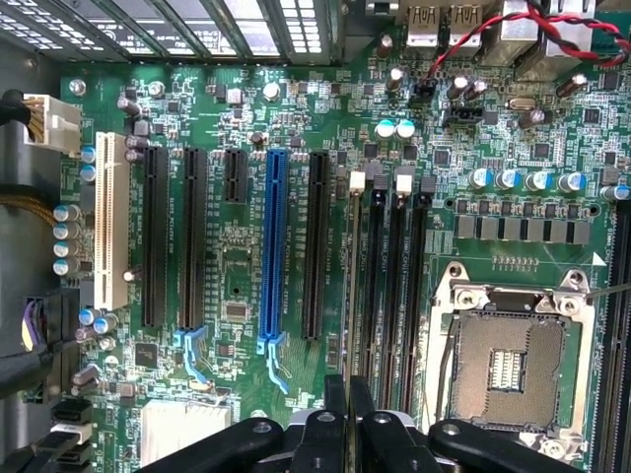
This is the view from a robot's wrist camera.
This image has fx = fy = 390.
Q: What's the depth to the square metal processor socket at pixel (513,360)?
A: approximately 18.8 centimetres
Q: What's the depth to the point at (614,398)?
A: approximately 18.6 centimetres
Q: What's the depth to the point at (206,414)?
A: approximately 19.8 centimetres
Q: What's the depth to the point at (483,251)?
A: approximately 18.7 centimetres
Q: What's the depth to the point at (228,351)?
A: approximately 20.1 centimetres
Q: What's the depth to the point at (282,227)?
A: approximately 18.9 centimetres
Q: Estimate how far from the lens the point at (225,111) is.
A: approximately 19.3 centimetres
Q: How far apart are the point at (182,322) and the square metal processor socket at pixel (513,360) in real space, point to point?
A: approximately 16.3 centimetres
